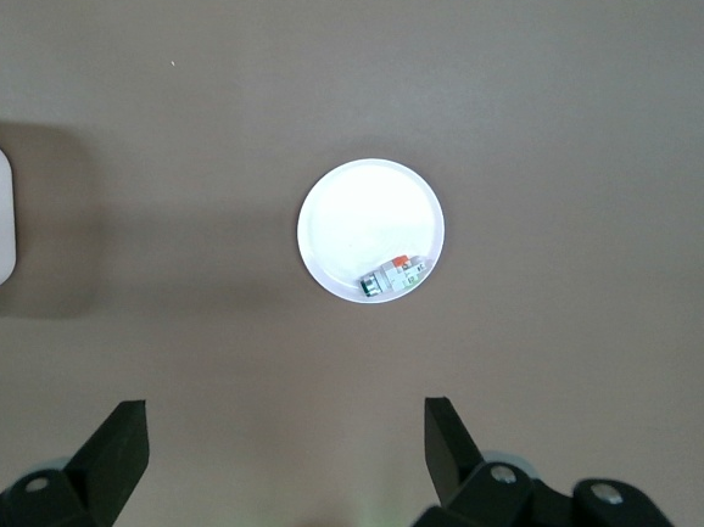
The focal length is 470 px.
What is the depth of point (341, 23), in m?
0.566
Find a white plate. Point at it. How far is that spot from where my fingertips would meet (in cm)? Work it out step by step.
Where the fingertips would meet: at (285, 408), depth: about 16.4 cm
White plate: at (372, 211), depth: about 60.0 cm
Forward = object depth - fingertip depth = 60.0 - 16.4 = 43.6 cm
Right of the fingertips: about 8.1 cm
Down from the fingertips: about -9.2 cm
Total distance = sqrt(forward^2 + right^2 + down^2) = sqrt(43.6^2 + 8.1^2 + (-9.2)^2) = 45.3 cm
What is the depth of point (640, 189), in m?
0.590
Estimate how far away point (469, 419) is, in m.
0.649
